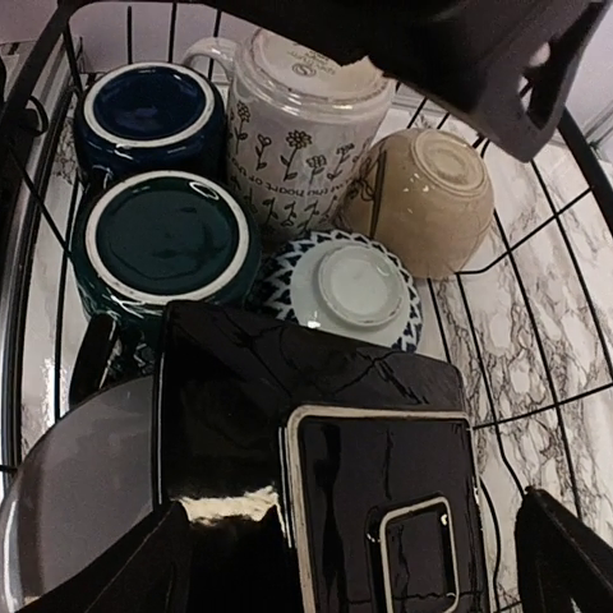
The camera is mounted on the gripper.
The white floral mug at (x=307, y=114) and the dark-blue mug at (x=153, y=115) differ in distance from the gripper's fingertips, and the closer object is the white floral mug.
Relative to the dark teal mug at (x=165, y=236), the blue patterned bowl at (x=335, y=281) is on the right in the image.
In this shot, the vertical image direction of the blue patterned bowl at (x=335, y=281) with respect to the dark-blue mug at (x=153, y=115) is down.
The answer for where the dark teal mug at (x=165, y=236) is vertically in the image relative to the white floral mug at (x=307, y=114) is down.
